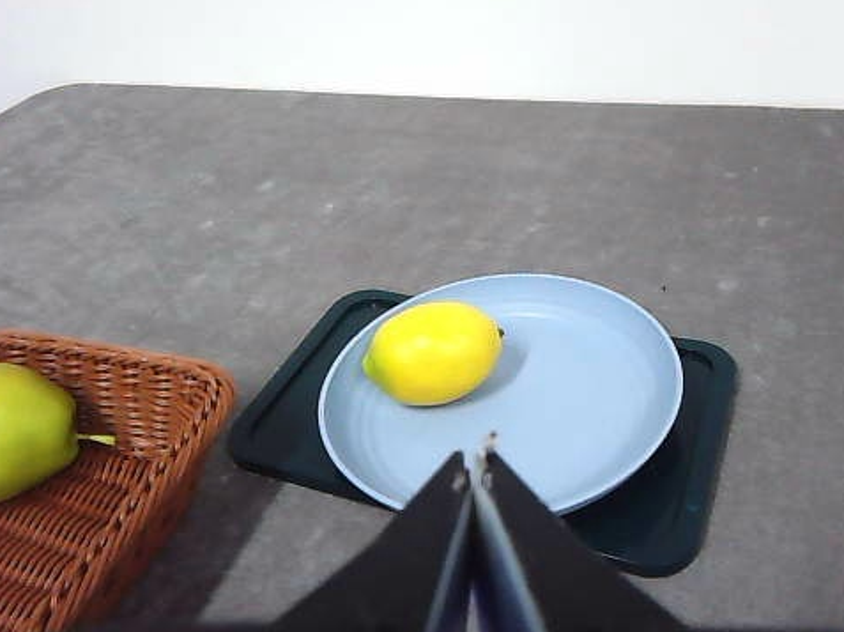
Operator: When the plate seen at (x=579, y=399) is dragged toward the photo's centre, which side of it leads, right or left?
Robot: left
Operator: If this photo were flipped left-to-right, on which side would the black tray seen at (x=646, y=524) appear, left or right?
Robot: left
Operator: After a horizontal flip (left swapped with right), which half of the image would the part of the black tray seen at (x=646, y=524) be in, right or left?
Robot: left
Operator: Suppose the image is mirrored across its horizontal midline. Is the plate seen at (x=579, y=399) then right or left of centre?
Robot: right
